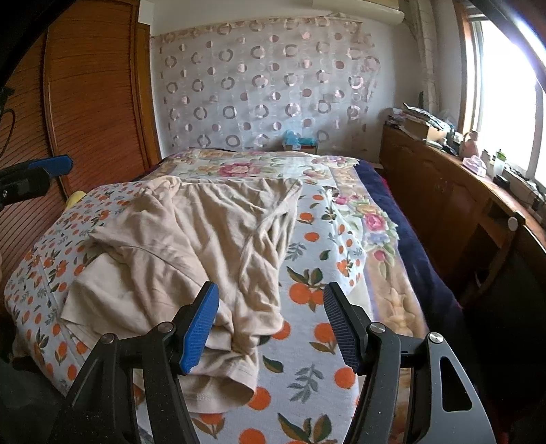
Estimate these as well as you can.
At which pixel can you see the beige garment, and how far away, in centimeters?
<203, 238>, 27 cm

Find a wooden cabinet and give the pixel.
<440, 194>

What is the depth value of the surface at <293, 320>? Round it.
19 cm.

Is the surface at <415, 244> out past 52 cm from the camera?
Yes.

